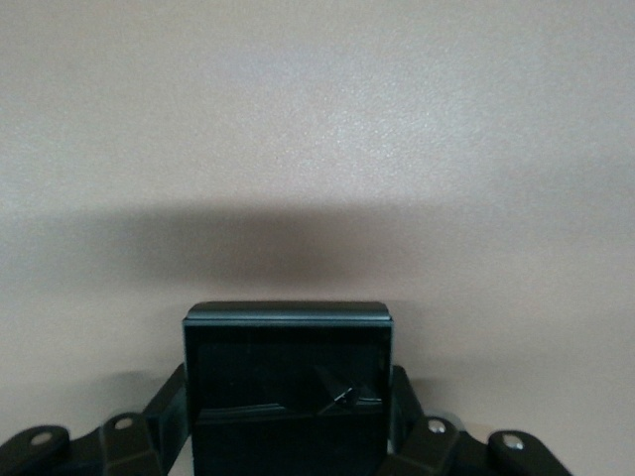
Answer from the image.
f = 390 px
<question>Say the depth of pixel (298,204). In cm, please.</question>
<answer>14.1 centimetres</answer>
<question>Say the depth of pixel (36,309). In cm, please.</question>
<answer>14.5 centimetres</answer>
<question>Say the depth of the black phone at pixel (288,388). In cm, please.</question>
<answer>13.4 centimetres</answer>
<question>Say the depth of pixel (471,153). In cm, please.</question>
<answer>13.9 centimetres</answer>
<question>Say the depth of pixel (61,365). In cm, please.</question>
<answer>14.8 centimetres</answer>
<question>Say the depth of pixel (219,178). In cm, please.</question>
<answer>14.0 centimetres</answer>
